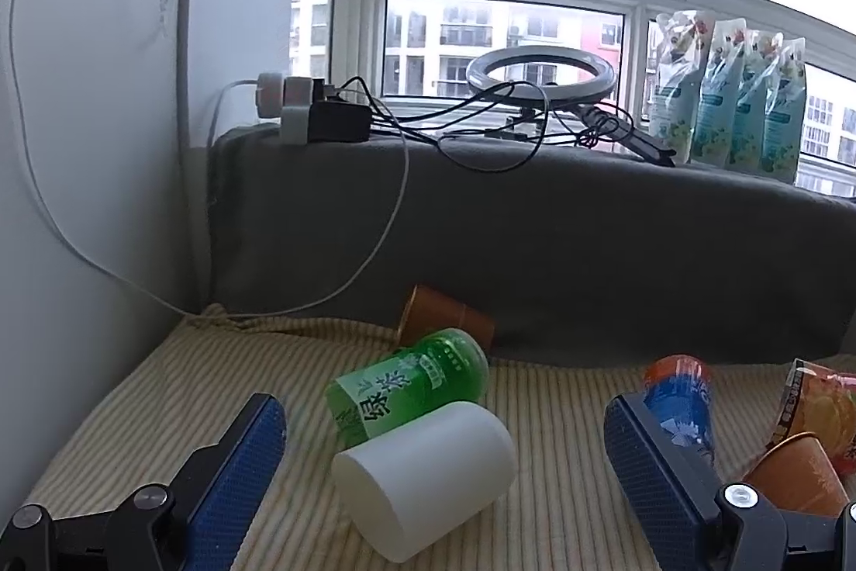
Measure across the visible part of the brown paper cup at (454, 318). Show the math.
Real size ≈ 8.6 cm
Edges: (402, 315), (492, 321)
Size in pixels = √((492 − 402)² + (321 − 315)²) = 90 px
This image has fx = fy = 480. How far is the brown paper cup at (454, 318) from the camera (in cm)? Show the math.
Depth = focal length × real size / size in pixels = 480 × 8.6 / 90 = 45.9 cm
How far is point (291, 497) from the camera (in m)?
0.28
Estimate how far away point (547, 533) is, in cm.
26.8
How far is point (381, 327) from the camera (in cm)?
48.9
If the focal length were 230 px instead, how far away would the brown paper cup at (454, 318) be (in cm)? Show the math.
Depth = focal length × real size / size in pixels = 230 × 8.6 / 90 = 22.0 cm
